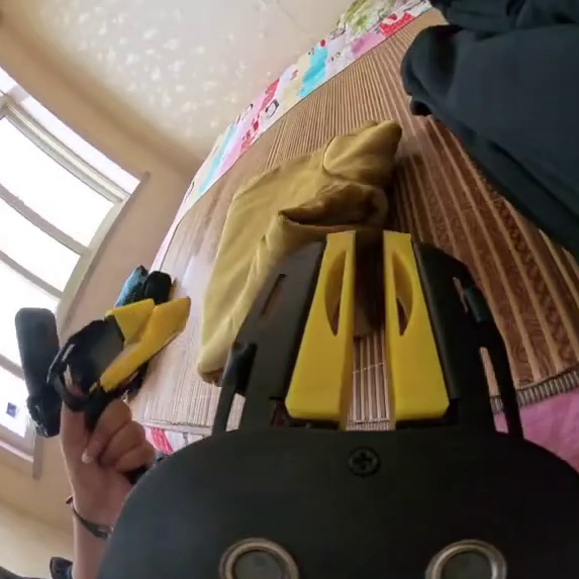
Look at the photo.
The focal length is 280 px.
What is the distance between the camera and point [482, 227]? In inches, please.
6.6in from the camera.
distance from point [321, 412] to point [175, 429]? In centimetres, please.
approx 43.9cm
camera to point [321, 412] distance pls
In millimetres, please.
I'd estimate 65mm.
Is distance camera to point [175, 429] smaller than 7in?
no
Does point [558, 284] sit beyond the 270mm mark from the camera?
no
